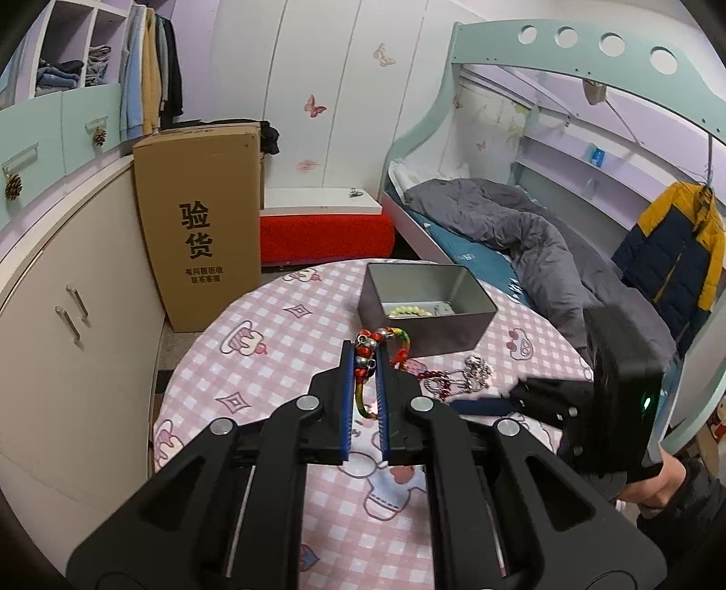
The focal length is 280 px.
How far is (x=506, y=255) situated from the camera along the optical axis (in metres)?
1.227

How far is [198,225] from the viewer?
0.818 m

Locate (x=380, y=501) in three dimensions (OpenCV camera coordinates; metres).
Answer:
(0.012, 0.180, 0.175)

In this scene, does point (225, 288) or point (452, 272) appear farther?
point (225, 288)

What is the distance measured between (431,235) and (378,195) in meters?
0.631

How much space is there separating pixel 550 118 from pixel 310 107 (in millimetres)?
1763

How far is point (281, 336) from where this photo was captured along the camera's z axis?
0.301 m

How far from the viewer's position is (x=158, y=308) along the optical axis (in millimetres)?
908

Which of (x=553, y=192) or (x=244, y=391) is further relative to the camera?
(x=553, y=192)

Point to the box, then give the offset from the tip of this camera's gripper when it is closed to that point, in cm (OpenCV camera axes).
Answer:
(427, 334), offset (6.5, 2.2, 15.6)

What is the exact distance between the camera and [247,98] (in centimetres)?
114.0

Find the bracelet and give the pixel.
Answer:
(364, 351)

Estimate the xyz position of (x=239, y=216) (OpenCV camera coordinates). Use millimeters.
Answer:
(-427, -218, 869)

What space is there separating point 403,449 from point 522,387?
189mm

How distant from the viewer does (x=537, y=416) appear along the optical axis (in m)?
0.169

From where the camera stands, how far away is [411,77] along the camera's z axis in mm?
1325

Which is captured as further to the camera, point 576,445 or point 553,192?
point 553,192

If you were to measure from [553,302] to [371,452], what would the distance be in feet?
2.767

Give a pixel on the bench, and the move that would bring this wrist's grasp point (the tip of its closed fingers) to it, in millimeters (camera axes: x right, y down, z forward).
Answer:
[254,363], offset (-113, 51, 133)

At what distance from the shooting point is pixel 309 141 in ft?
4.648
